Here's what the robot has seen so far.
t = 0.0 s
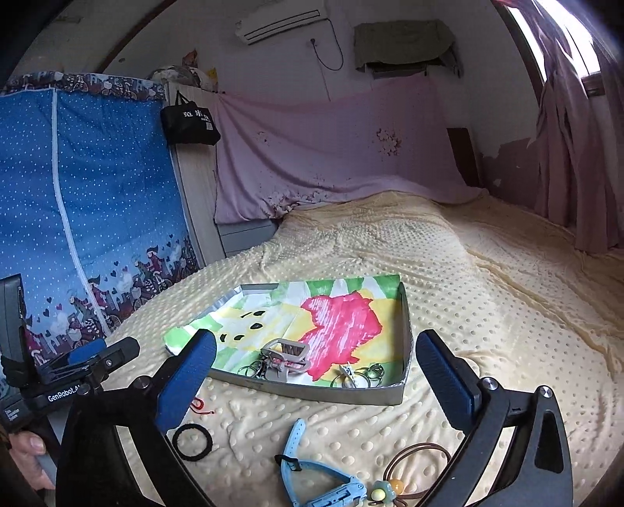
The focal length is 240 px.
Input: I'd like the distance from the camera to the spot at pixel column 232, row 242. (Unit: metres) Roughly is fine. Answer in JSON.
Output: {"value_m": 1.58}
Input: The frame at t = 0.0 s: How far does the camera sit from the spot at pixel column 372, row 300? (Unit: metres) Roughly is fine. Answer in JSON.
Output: {"value_m": 0.40}
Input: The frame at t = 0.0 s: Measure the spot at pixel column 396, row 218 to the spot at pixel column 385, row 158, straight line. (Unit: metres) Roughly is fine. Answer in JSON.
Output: {"value_m": 0.76}
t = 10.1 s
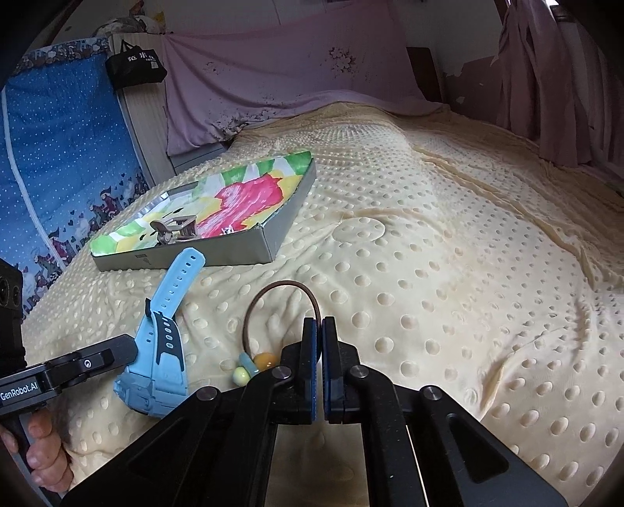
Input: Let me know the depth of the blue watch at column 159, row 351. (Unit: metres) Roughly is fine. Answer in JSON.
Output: {"value_m": 0.11}
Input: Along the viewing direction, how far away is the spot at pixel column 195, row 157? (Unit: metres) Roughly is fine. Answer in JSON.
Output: {"value_m": 1.30}
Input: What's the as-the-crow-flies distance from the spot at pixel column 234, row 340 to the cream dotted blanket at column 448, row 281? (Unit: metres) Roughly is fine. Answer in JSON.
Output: {"value_m": 0.16}
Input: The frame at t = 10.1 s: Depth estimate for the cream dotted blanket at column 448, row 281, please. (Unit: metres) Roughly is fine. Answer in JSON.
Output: {"value_m": 0.17}
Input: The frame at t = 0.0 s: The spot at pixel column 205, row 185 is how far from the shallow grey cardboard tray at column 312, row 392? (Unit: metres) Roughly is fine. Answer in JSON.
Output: {"value_m": 1.61}
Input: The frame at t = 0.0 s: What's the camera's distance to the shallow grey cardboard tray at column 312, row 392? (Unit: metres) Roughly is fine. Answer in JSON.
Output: {"value_m": 0.22}
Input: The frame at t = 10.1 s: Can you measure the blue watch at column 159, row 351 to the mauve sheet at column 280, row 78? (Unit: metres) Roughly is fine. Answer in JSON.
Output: {"value_m": 1.69}
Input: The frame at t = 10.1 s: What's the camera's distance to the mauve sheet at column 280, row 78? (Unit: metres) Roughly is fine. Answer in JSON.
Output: {"value_m": 1.22}
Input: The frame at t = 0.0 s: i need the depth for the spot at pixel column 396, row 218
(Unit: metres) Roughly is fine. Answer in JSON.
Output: {"value_m": 0.96}
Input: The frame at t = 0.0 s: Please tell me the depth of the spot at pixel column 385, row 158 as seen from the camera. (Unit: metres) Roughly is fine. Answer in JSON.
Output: {"value_m": 1.49}
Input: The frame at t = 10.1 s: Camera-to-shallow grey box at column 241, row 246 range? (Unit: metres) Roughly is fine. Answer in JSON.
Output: {"value_m": 0.20}
